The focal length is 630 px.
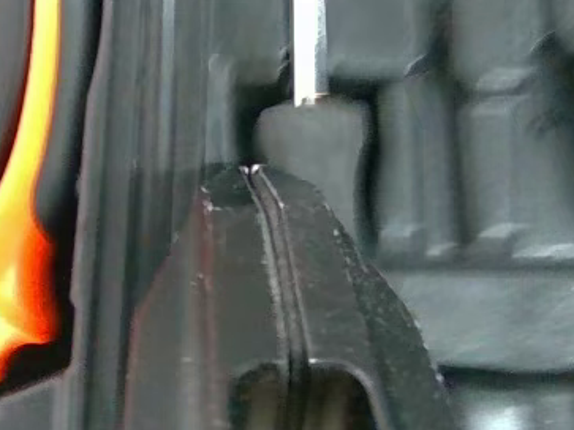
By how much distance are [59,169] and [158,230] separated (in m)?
0.02

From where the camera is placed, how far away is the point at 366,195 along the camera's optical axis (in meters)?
0.11

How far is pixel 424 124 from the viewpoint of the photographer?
0.10 metres

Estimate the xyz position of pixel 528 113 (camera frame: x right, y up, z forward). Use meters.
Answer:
(0.037, 0.016, 0.102)

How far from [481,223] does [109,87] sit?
0.200 ft

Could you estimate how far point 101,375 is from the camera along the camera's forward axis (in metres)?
0.09

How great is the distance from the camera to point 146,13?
0.10m

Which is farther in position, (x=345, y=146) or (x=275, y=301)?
(x=345, y=146)

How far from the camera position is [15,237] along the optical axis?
3.68 inches

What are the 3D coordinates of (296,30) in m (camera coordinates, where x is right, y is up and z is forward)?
(0.002, 0.031, 0.103)

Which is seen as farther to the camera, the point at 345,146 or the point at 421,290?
the point at 345,146

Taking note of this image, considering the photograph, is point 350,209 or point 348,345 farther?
point 350,209

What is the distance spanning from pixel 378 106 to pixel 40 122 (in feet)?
0.18

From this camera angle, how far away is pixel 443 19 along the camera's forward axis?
104mm

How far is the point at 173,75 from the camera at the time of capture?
0.10 metres

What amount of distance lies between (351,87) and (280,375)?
0.05 metres

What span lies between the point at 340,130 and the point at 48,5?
0.187 feet

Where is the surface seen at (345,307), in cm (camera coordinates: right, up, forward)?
(0.8, -1.2, 8.8)

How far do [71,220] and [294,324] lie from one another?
0.04m

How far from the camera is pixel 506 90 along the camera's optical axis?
0.10m

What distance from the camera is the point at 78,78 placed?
0.10 metres
